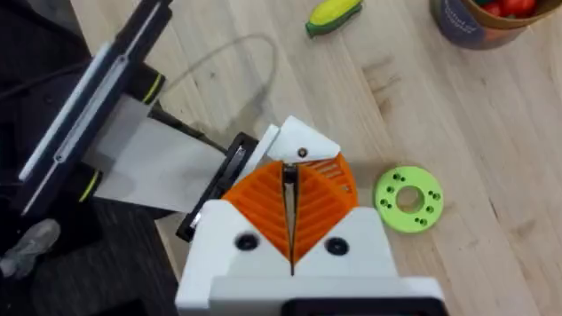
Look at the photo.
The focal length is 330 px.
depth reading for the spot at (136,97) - 17.2 cm
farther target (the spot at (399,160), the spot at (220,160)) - the spot at (399,160)
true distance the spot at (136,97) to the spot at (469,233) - 45.3 cm
